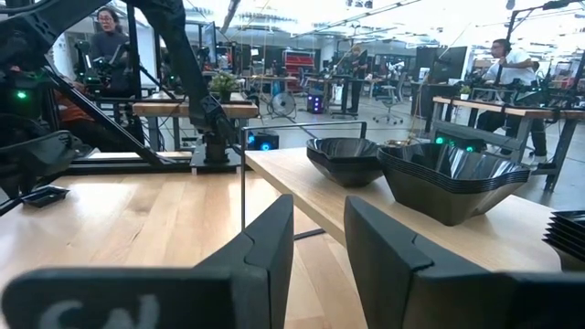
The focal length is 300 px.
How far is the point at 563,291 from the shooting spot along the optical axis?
0.112 ft

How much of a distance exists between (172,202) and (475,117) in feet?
9.42

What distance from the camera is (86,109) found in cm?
72.1

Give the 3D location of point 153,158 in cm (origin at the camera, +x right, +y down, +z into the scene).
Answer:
(-37.5, -1.1, 79.8)

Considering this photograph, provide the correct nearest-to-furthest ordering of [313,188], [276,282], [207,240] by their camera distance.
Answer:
[276,282] < [313,188] < [207,240]

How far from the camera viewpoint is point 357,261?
0.09 m

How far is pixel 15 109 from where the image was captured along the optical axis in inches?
16.87

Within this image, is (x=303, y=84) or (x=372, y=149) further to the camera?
(x=303, y=84)

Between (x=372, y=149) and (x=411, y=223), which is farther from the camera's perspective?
(x=372, y=149)

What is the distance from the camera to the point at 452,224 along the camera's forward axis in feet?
0.77

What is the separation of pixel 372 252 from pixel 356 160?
0.667 feet

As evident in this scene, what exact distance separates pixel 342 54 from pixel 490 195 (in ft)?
14.56

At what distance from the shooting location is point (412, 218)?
0.24m

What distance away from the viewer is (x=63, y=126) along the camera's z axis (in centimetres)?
79.4

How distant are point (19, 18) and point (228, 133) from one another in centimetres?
40.6

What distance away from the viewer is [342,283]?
1.330 feet

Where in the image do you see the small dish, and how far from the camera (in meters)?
[41,194], 0.635 meters

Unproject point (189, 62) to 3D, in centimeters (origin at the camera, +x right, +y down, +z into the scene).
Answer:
(-21.3, -20.6, 61.1)
